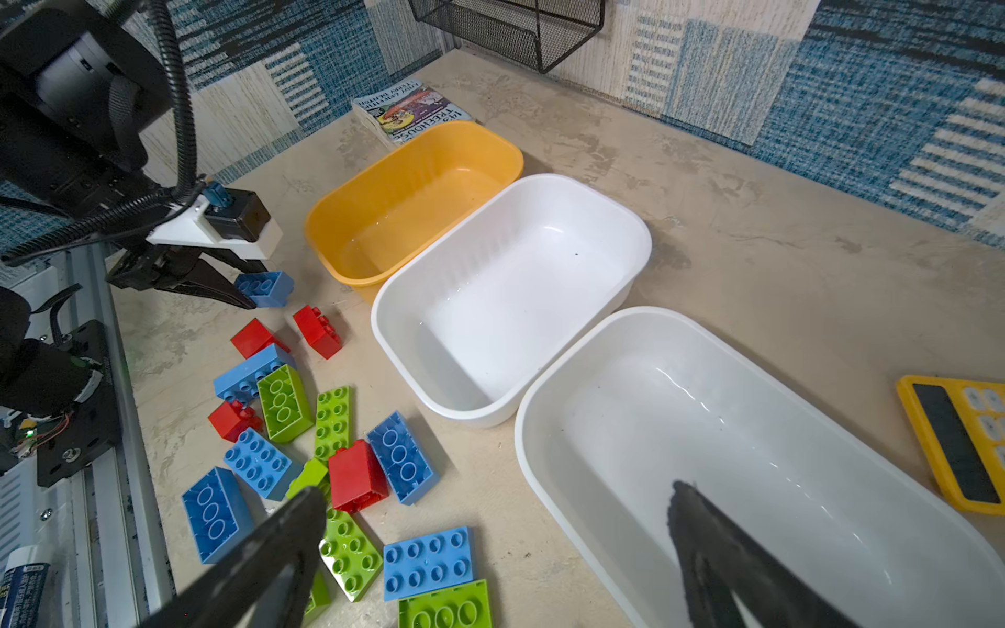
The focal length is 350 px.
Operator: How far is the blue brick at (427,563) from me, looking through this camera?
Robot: roughly 25.0cm
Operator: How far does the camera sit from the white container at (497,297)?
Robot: roughly 38.0cm
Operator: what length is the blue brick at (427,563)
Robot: roughly 6.3cm
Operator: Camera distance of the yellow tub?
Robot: roughly 46.6cm
